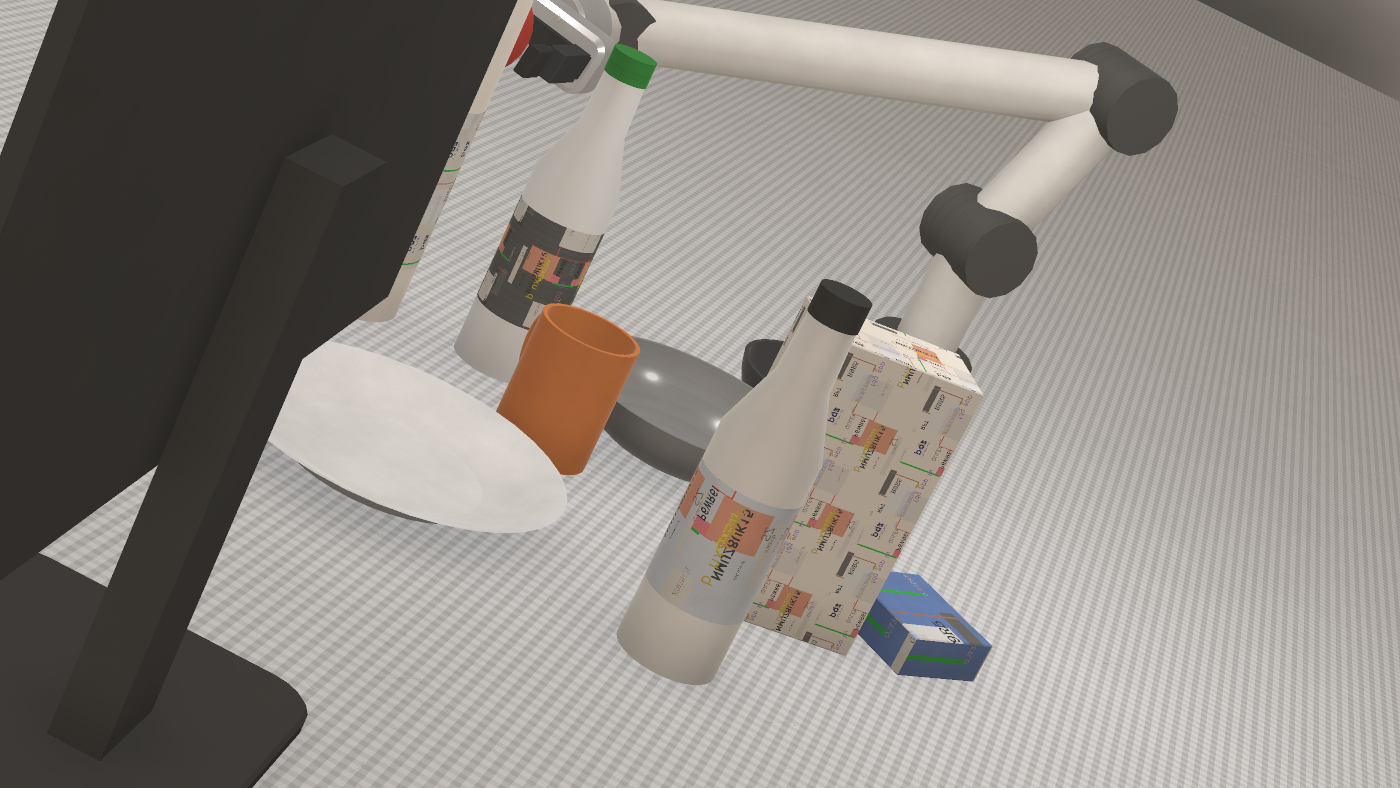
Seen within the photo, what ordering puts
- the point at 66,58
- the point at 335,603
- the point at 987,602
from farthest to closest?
1. the point at 987,602
2. the point at 335,603
3. the point at 66,58

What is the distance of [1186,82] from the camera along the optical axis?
176.60 inches

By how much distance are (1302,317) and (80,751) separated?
223.8cm

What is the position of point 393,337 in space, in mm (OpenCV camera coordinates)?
(-201, -37, 1653)

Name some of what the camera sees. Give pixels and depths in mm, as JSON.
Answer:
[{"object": "mug", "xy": [568, 382], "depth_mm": 1541}, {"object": "box", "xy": [922, 632], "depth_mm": 1519}]

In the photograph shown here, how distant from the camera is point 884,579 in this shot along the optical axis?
149.0 cm

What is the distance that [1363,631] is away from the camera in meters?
2.008

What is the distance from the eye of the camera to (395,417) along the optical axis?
1521 mm

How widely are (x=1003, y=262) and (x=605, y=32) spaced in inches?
14.61

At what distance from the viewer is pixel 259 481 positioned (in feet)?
4.498

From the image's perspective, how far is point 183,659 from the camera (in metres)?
1.146

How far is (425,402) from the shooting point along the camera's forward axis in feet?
5.052

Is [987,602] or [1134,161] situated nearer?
[987,602]

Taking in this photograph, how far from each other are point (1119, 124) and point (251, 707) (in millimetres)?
1077

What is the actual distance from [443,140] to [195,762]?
339 mm

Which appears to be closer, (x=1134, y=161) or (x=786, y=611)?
(x=786, y=611)

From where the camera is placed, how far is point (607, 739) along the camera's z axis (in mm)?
1279

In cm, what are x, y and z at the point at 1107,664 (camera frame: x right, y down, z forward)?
(27.3, 18.1, 168.9)
